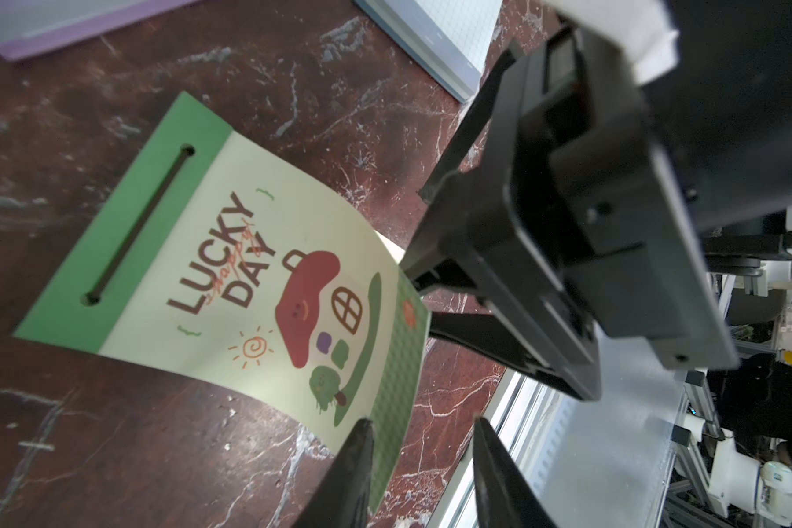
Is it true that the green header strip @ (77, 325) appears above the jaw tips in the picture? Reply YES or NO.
YES
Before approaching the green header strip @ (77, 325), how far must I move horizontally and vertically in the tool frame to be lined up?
11.7 cm left, 2.5 cm up
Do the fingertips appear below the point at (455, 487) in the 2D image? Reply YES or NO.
NO
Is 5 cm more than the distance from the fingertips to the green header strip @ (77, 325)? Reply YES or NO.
NO
